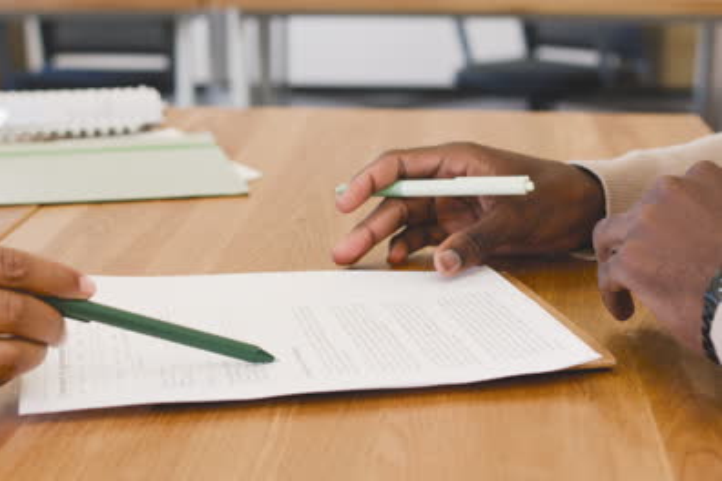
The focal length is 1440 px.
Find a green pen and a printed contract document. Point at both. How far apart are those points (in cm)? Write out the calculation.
Green pen: at (159, 328), depth ≈ 67.1 cm
Printed contract document: at (305, 339), depth ≈ 73.4 cm
Gap across the image ≈ 6.9 cm
Depth gap = 73.4 - 67.1 = 6.3 cm
Straight-line distance = √(gap across the image² + depth gap²) = √(6.9² + 6.3²) = 9.3 cm
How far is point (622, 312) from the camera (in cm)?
76.5
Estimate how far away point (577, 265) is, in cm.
87.1
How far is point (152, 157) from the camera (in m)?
1.078
